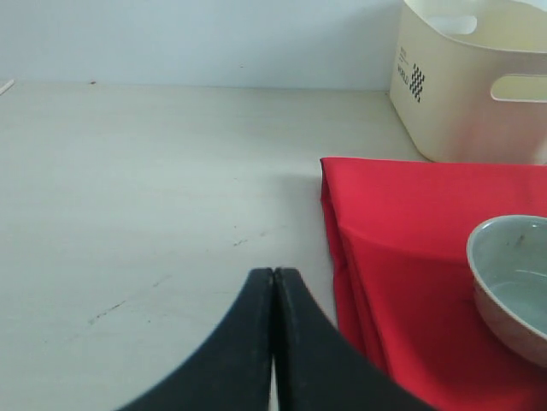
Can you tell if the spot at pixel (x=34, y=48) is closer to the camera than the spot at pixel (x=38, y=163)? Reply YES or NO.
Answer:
NO
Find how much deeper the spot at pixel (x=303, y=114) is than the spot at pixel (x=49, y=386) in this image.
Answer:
0.322 m
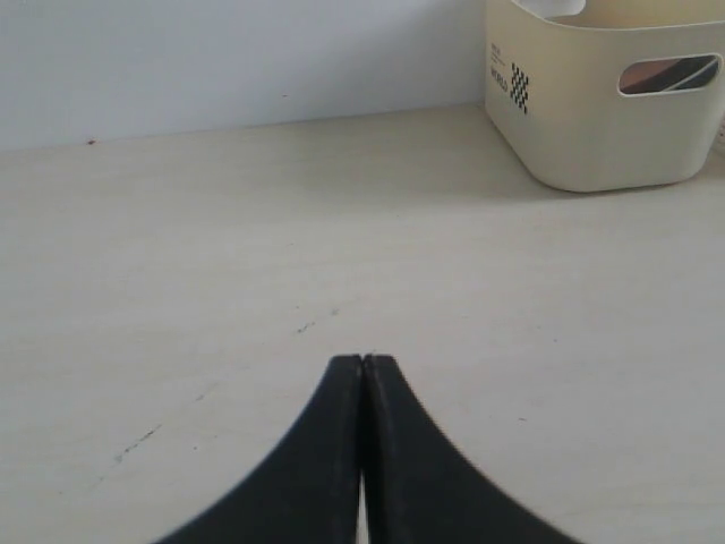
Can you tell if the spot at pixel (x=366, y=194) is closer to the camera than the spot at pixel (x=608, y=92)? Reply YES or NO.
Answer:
NO
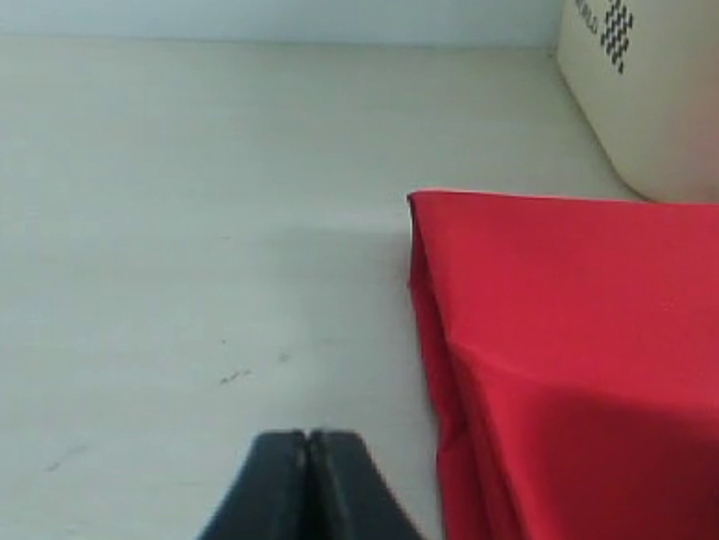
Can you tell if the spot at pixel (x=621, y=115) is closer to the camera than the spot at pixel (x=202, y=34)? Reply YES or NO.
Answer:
YES
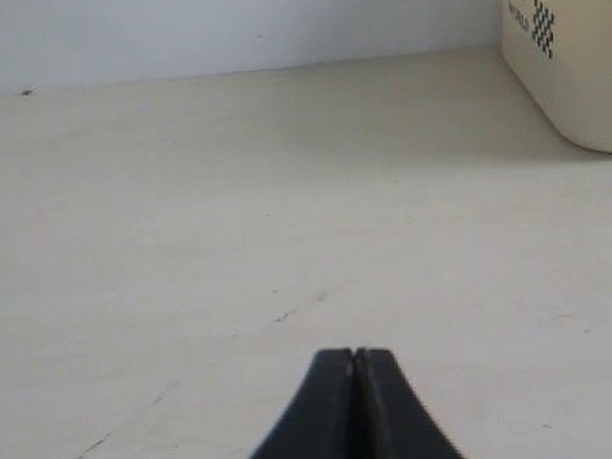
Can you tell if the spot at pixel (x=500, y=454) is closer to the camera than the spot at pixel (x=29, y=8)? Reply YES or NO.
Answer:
YES
